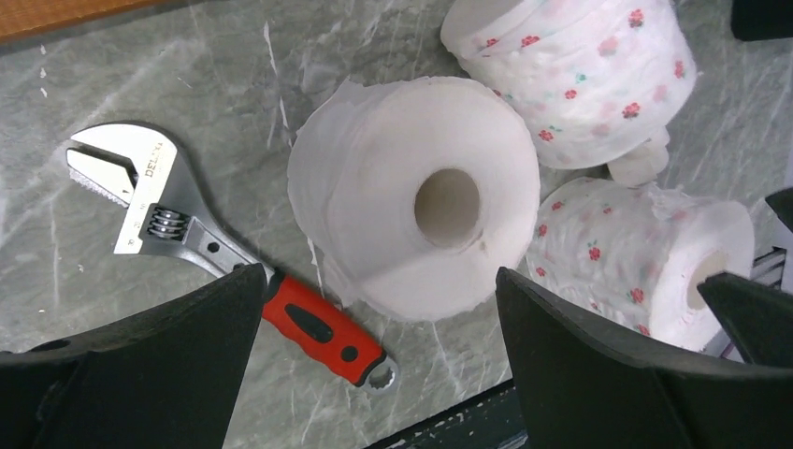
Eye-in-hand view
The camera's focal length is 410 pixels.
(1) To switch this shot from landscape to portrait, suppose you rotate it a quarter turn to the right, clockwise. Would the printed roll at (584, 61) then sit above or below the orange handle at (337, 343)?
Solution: Below.
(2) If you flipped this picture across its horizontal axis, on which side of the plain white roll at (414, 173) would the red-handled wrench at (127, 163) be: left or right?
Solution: Left.
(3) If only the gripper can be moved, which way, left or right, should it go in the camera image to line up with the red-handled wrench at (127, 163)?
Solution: Left.
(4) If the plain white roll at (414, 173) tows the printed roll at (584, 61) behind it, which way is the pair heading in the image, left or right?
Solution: Left.
